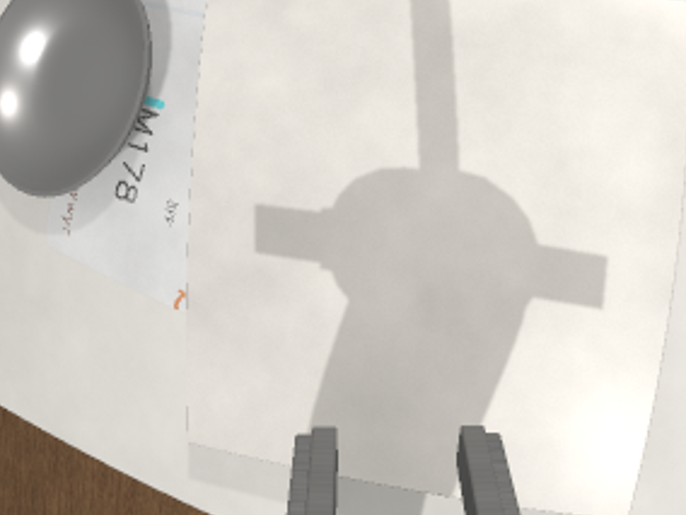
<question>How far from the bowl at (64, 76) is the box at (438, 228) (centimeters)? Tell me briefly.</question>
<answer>Roughly 25.8 centimetres.</answer>
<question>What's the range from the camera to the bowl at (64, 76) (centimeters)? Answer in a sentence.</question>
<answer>Its depth is about 35.0 centimetres.</answer>
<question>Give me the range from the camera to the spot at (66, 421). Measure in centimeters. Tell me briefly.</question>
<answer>37.8 centimetres, roughly.</answer>
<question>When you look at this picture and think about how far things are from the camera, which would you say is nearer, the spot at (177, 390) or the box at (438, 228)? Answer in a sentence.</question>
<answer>That would be the box at (438, 228).</answer>
